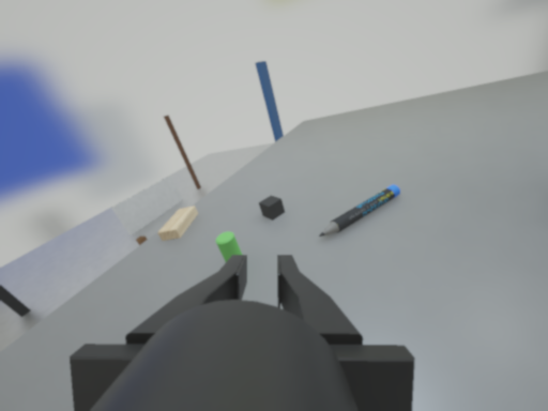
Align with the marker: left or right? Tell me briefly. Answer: Right, as far as I can tell.
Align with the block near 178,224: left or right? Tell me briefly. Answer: Left, as far as I can tell.
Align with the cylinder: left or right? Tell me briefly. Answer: Left, as far as I can tell.
